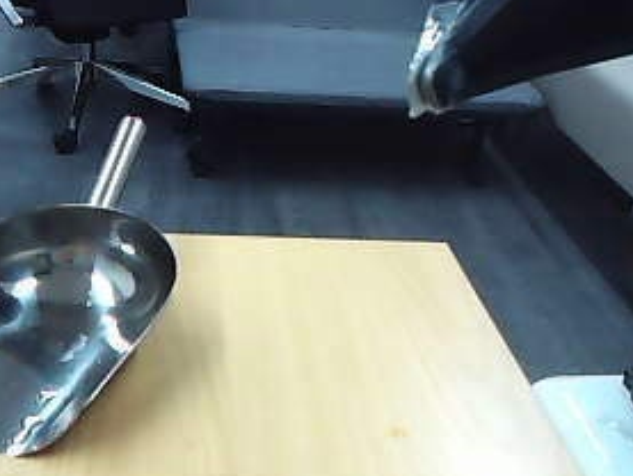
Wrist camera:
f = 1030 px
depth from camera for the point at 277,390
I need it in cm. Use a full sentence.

The range from the camera to the point at 277,390 is 55.6 centimeters.

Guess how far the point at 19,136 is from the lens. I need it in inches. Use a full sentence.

The camera is separated from the point at 19,136 by 120.9 inches.

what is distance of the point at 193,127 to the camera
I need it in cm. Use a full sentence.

Seen from the camera, the point at 193,127 lies at a depth of 302.2 centimeters.

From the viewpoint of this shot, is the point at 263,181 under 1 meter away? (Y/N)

N

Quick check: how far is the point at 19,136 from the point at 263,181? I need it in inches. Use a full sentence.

From the point at 19,136 to the point at 263,181 it is 30.1 inches.

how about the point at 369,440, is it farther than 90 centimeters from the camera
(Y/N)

N

